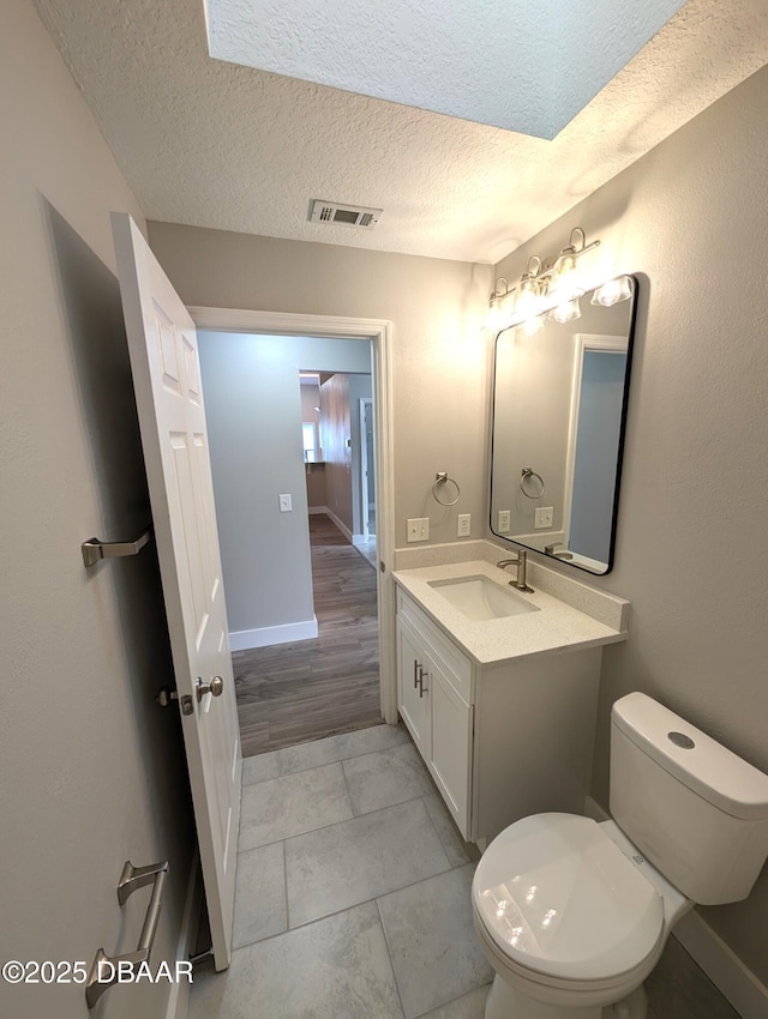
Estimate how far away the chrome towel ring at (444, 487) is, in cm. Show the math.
Edge pixels: (446, 472), (446, 507)
True size ≈ 18.0 cm
Size in the image = 507 - 472 = 35 px
Focal length ≈ 390 px
Depth = focal length · true size / size in the image = 390 · 18.0 / 35 = 200.6 cm
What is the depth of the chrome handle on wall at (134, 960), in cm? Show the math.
Edge pixels: (138, 866), (91, 1010)
True size ≈ 27.0 cm
Size in the image = √((138 - 91)² + (1010 - 866)²) = 151 px
Depth = focal length · true size / size in the image = 390 · 27.0 / 151 = 69.7 cm
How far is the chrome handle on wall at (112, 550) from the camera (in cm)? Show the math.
Edge pixels: (81, 556), (150, 538)
True size ≈ 14.6 cm
Size in the image = √((150 - 81)² + (556 - 538)²) = 71 px
Depth = focal length · true size / size in the image = 390 · 14.6 / 71 = 80.2 cm
